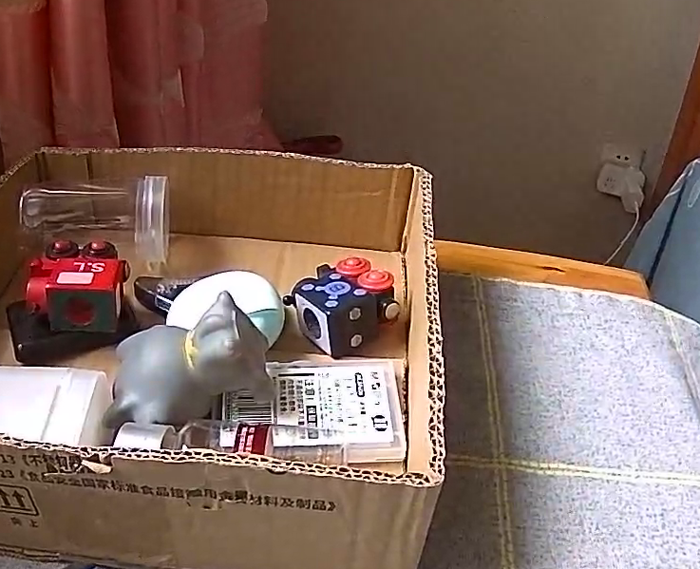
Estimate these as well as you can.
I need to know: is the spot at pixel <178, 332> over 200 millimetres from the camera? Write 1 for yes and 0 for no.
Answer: 1
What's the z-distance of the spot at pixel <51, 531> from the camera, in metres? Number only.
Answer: 0.260
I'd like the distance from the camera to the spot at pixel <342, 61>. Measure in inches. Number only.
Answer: 48.3
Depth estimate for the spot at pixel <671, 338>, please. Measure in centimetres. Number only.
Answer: 44.9
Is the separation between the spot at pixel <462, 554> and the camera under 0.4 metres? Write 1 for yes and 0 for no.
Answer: 1
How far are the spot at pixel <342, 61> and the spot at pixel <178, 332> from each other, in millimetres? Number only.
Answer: 1013
